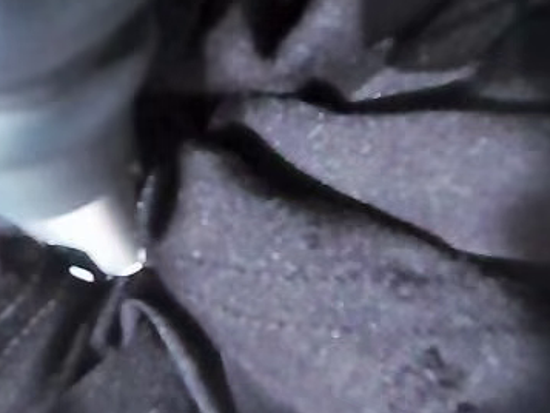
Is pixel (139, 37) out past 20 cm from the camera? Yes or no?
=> No.
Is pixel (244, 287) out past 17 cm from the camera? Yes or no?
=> No.
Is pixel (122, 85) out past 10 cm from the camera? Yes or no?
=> No.
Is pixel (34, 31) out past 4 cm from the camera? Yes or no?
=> Yes.
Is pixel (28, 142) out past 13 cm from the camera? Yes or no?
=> No.
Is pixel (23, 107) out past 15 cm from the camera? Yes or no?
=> No.
